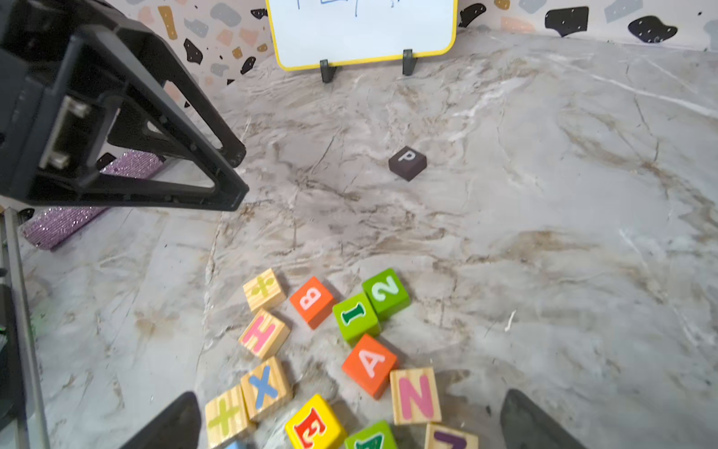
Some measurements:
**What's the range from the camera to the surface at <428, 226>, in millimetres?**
~292mm

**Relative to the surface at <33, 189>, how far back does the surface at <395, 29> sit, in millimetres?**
~347mm

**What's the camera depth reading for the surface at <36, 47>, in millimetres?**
~107mm

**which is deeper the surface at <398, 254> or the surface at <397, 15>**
The surface at <397, 15>

